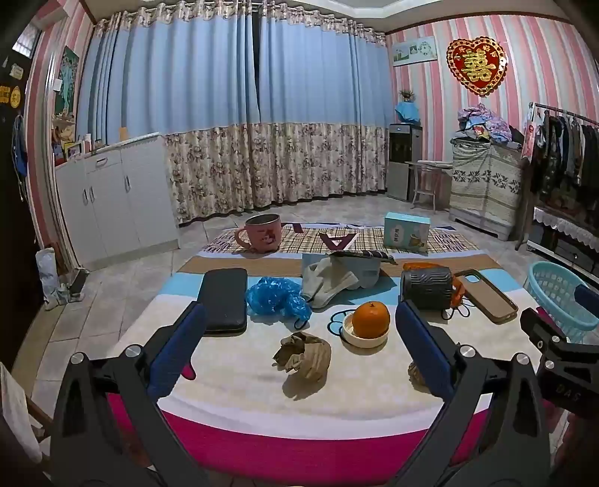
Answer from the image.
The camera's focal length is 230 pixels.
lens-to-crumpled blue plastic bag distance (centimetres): 30.7
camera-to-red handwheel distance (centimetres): Not in this picture.
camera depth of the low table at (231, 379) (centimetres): 21.4
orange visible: Yes.
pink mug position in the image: (262, 232)
